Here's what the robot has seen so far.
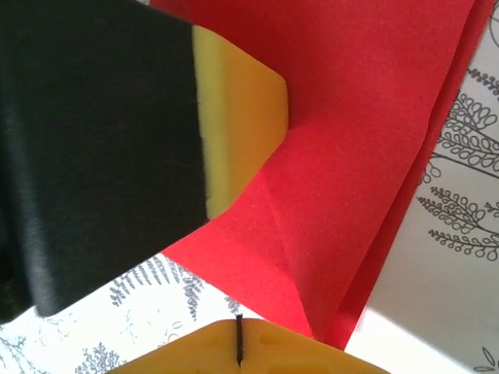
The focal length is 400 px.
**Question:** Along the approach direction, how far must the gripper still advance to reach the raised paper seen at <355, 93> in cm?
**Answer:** 2.5

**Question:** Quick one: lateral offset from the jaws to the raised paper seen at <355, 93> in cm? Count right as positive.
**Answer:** +2.7

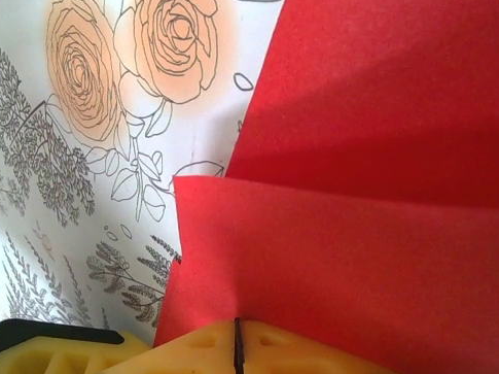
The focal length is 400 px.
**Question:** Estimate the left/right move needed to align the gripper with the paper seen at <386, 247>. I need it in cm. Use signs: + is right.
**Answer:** +2.2

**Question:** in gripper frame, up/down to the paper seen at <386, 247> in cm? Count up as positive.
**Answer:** +3.6

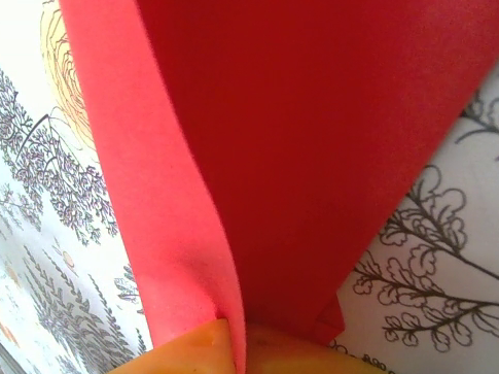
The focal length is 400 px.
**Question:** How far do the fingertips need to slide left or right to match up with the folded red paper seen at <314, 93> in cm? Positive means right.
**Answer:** +0.8

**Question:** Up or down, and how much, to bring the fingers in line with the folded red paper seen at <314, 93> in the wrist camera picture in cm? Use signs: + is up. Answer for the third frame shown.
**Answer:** +6.1

